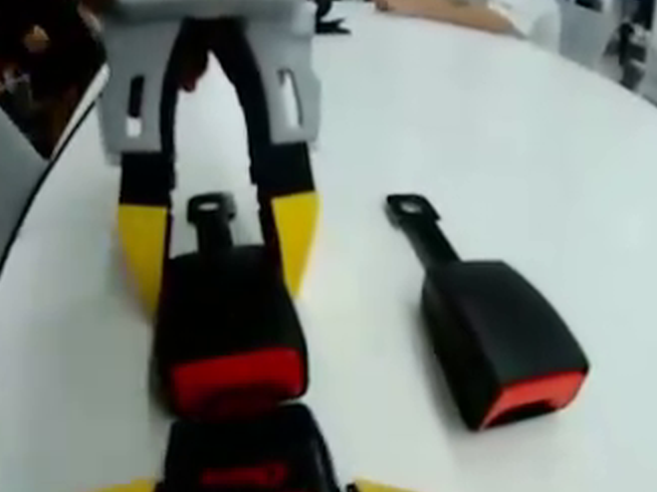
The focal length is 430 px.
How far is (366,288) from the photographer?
0.206 meters

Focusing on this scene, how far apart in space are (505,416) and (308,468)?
81 mm

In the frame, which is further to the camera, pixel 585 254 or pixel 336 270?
pixel 585 254

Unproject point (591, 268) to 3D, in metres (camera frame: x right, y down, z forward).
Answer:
(0.176, 0.008, 0.241)

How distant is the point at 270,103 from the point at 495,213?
0.573 feet

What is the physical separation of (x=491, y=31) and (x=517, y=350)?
133.0cm

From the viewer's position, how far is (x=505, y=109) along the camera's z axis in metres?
0.480

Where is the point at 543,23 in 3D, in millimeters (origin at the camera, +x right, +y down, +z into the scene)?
(765, -763, 1160)

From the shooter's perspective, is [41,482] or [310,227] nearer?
[41,482]

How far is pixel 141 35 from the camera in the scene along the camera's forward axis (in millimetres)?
150

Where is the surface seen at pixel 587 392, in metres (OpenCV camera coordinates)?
(0.126, 0.062, 0.164)

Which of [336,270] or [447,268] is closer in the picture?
[447,268]

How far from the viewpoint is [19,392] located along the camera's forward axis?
0.447ft

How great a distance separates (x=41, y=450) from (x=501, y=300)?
0.632ft

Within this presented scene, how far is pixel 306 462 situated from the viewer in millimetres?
107

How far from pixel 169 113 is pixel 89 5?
0.240 feet

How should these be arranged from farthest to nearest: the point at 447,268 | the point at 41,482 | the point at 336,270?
the point at 336,270
the point at 447,268
the point at 41,482

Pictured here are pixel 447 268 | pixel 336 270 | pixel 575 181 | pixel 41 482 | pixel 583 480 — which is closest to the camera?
pixel 41 482

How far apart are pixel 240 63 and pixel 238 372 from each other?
135 millimetres

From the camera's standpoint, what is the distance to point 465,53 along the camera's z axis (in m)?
0.764

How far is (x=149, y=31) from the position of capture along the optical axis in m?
0.150

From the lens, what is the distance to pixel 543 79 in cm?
69.7

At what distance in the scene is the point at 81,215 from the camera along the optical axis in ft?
0.795
